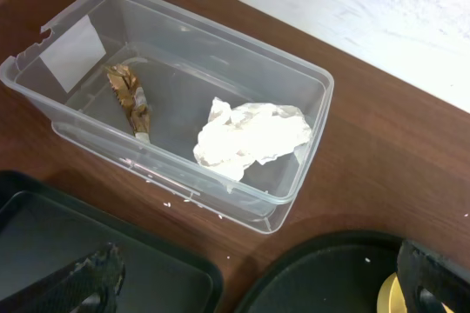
If you covered the right half of this photo with your hand, would most of the brownish-gold wrapper still be visible?
a: yes
b: no
a
Looking at a transparency of this image from its reverse side, is the shallow black tray at (x=44, y=229) to the right or left?
a: left
b: right
b
I want to add a text label beside the brownish-gold wrapper on its side away from the gripper. Should it go to the left or right of the brownish-gold wrapper?
a: left
b: right
a
